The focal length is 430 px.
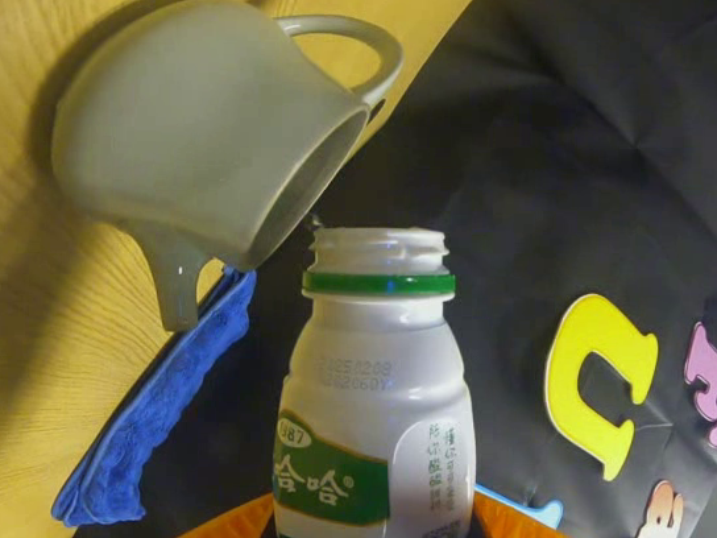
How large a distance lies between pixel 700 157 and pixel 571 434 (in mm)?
788

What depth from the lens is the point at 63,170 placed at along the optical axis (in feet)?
0.27

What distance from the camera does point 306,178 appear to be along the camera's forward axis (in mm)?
130

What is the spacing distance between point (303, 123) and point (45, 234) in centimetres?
10.3

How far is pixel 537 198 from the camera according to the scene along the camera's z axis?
711mm

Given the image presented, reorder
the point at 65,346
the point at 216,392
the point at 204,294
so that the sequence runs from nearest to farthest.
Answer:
the point at 65,346 < the point at 204,294 < the point at 216,392

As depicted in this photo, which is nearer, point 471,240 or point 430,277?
point 430,277

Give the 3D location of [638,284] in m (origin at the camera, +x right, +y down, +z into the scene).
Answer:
(0.580, 0.019, 0.733)

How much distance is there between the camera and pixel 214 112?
0.08 m

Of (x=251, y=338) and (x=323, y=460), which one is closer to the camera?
(x=323, y=460)

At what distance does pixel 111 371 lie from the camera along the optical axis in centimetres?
26.4

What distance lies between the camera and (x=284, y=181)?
80 millimetres

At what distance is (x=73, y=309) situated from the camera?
166 millimetres

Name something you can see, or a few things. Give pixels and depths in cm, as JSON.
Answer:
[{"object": "lidless teapot", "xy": [194, 143], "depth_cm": 8.0}, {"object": "uncapped bottle", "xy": [373, 466], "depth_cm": 7.8}]

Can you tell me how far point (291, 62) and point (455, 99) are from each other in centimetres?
70.3

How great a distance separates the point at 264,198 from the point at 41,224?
9.2 cm

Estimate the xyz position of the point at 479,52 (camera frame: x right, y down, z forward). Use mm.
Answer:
(227, -486, 693)

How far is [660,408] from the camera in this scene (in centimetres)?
72.8
